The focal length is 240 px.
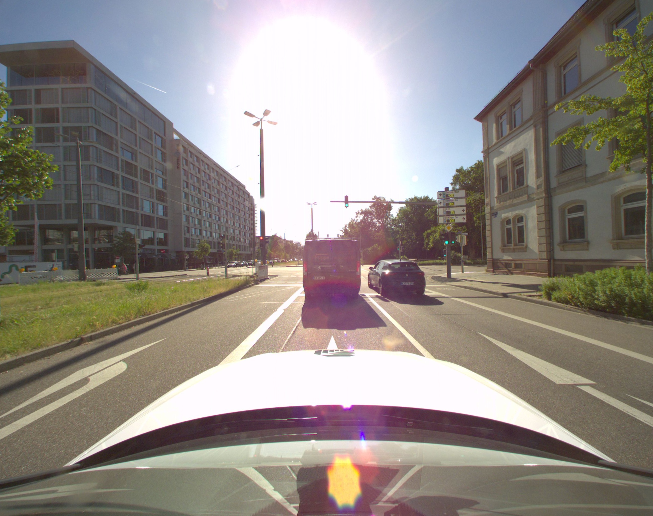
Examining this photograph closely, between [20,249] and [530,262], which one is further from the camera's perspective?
[20,249]

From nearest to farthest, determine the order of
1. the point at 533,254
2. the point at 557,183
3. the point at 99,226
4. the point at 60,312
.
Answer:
the point at 60,312, the point at 557,183, the point at 533,254, the point at 99,226

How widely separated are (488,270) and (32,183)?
77.0 feet

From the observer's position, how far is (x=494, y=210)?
18.1 metres

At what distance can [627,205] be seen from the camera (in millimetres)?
10138

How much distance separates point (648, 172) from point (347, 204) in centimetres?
1333

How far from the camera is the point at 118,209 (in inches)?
1731

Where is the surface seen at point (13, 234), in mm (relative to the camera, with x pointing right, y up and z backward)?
(-21716, 1480, -16689)

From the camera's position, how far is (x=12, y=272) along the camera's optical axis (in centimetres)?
2435

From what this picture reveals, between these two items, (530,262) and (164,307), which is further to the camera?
(530,262)

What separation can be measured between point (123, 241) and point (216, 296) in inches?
1689

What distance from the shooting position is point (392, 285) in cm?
916

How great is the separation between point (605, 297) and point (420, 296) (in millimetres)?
4772

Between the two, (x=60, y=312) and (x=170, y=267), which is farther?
(x=170, y=267)

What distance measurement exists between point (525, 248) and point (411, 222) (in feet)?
195

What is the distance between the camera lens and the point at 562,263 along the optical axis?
1297 cm

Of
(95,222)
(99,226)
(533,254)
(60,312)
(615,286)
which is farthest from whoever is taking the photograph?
(99,226)

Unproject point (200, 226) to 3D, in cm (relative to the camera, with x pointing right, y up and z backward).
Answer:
(-3602, 830, -6748)

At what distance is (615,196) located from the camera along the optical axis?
414 inches

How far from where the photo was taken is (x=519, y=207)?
1560cm

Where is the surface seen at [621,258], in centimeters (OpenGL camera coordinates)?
(1228, -6, -1034)

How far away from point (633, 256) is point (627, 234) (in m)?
0.96

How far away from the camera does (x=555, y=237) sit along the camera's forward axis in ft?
43.8
